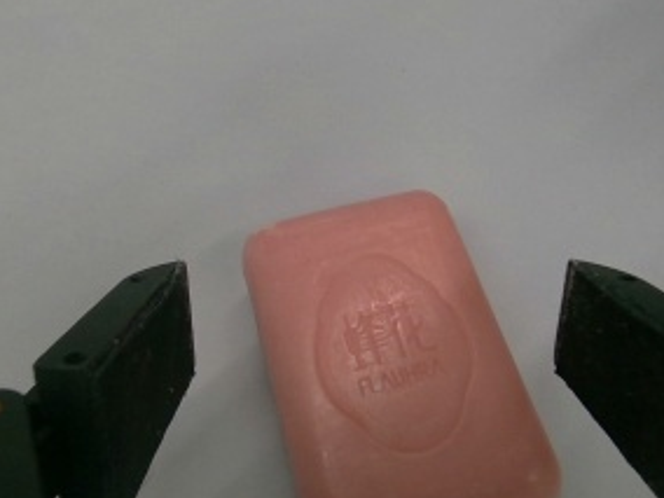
The camera is separated from point (265, 111) by 17.2 cm.
The camera is separated from point (368, 225) by 12.1 cm.
The camera is separated from point (256, 176) by 16.0 cm.
The camera is separated from point (552, 167) by 16.4 cm.
The camera is separated from point (192, 363) by 9.6 cm.
The camera is separated from point (330, 375) by 10.6 cm.
Point (59, 111) lies at roughly 17.0 cm from the camera.
The distance separating point (59, 111) and point (552, 167) is roughly 16.4 cm.
